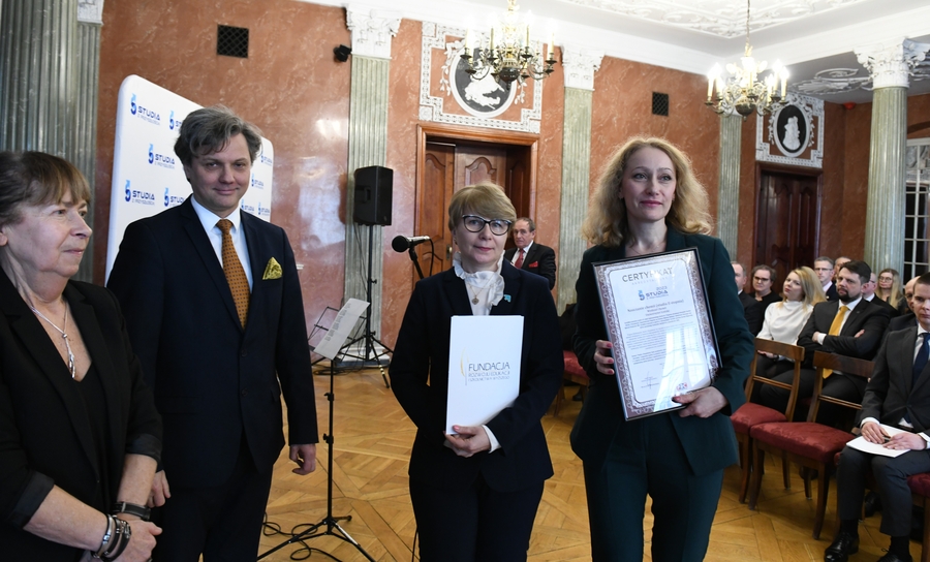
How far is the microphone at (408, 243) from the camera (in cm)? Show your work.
Opposite edges: (391, 241), (431, 241)
Actual size across the view ≈ 19.3 cm
Size in the image = 431 - 391 = 40 px
Focal length ≈ 640 px
Distance = focal length * actual size / size in the image = 640 * 19.3 / 40 = 308.8 cm
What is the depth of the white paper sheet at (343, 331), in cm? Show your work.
Opposite edges: (359, 299), (322, 356)
Actual size across the view ≈ 29.3 cm
Size in the image = sqrt((359 - 322)^2 + (356 - 299)^2) = 68 px
Distance = focal length * actual size / size in the image = 640 * 29.3 / 68 = 275.8 cm
